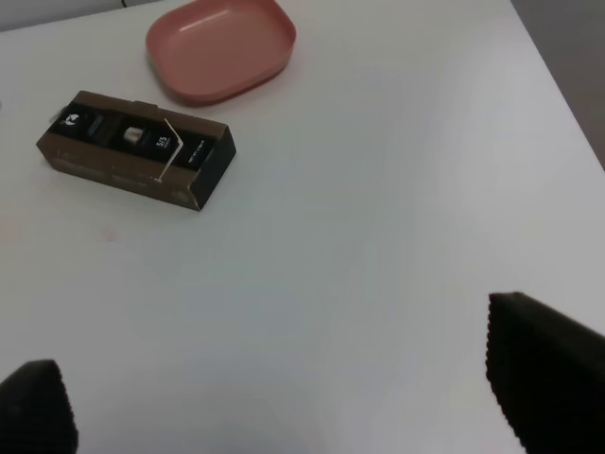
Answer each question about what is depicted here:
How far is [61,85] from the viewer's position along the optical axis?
569mm

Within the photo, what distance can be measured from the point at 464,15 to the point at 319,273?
33.9 centimetres

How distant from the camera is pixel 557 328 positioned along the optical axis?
0.100m

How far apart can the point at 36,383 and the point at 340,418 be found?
26.7 cm

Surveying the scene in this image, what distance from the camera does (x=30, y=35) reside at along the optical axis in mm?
631

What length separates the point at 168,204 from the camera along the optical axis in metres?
0.468

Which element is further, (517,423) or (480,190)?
(480,190)

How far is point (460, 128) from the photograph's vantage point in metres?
0.489

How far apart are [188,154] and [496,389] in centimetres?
36.2

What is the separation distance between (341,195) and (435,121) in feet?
0.375

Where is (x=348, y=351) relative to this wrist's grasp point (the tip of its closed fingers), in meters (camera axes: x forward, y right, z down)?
(0.256, 0.027, 0.049)

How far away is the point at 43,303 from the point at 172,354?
11.3cm

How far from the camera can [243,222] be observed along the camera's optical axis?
451mm

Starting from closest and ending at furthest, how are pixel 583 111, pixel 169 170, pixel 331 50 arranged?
pixel 169 170
pixel 331 50
pixel 583 111

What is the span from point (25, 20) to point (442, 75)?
0.451 metres

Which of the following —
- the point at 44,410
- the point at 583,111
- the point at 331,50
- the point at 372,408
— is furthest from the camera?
the point at 583,111

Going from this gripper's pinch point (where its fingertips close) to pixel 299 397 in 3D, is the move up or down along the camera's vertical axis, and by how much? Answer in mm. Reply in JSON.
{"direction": "down", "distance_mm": 74}

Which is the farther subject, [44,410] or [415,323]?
[415,323]

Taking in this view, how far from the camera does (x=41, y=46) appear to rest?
2.020 ft

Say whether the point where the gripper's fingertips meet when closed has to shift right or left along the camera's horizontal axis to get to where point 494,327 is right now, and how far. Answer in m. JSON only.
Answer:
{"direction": "right", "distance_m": 0.035}

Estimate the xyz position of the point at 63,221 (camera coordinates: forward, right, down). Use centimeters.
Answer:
(47.0, -19.4, -0.7)

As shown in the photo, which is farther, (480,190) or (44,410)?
(480,190)

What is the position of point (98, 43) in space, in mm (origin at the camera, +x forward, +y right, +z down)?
(606, -212, -198)

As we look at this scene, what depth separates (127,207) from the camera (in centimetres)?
47.2

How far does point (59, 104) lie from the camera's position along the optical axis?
55.3cm

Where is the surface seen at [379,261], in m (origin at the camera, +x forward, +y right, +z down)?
(0.416, 0.058, 0.023)

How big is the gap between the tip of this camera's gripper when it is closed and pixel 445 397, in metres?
0.256
